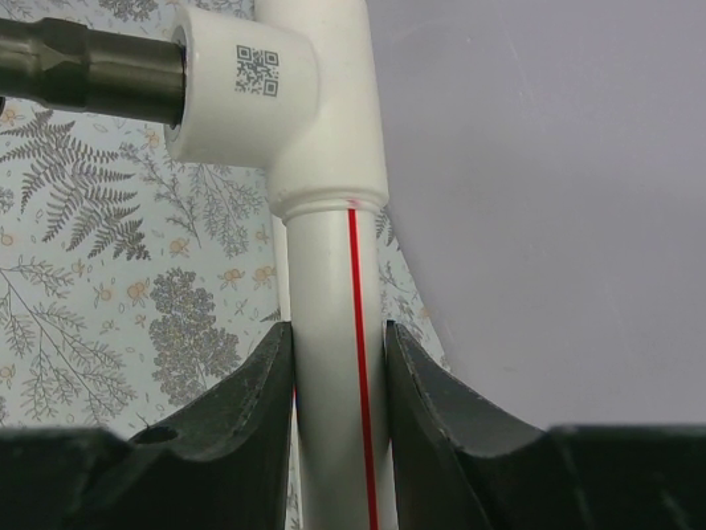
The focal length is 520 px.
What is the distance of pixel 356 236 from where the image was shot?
0.133 metres

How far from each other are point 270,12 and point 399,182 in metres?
0.518

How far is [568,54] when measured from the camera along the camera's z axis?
45.9cm

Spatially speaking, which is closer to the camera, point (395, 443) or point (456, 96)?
point (395, 443)

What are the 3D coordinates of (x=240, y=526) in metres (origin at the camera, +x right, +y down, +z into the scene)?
(-0.014, 0.033, 0.064)

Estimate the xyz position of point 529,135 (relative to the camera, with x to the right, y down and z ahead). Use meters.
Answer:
(0.173, -0.127, 0.514)

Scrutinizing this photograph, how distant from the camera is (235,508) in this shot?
6.0cm

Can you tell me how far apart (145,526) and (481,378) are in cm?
68.3

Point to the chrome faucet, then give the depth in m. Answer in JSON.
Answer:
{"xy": [58, 61], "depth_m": 0.108}

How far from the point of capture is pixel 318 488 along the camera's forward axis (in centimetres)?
12.7

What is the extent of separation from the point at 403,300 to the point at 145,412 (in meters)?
0.339

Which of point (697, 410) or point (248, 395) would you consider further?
point (697, 410)

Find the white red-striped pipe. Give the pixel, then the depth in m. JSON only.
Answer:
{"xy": [330, 286], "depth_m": 0.129}

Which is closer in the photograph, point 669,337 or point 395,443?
point 395,443

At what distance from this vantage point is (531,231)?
55.1cm

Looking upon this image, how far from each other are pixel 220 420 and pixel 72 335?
1.374 ft

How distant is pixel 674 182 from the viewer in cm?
43.9

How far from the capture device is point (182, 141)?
4.77 inches

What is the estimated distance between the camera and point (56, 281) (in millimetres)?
435
